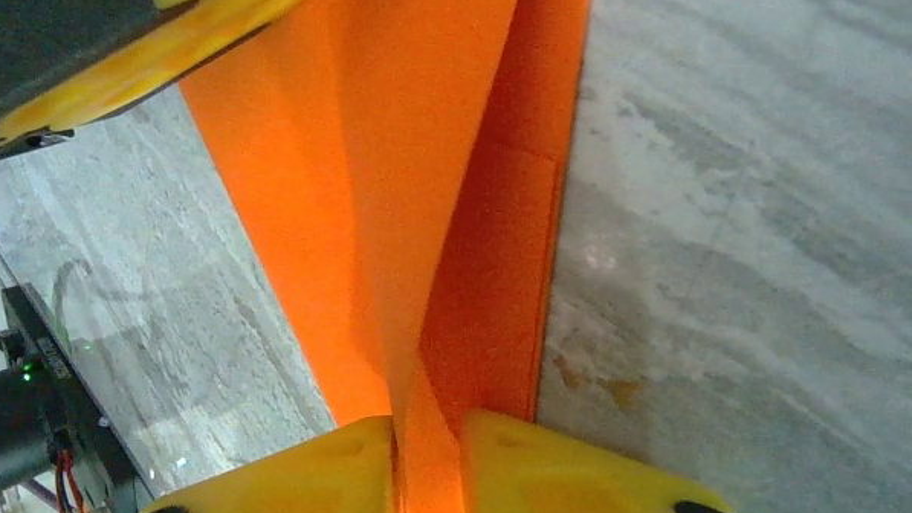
Q1. Robot: what's my move to the orange sheet located at (387, 130) in my own frame, on all axes? Report lengths in inches. Number only. Use signs: + is right and down and forward.
A1. (-0.3, -1.8, 0.7)

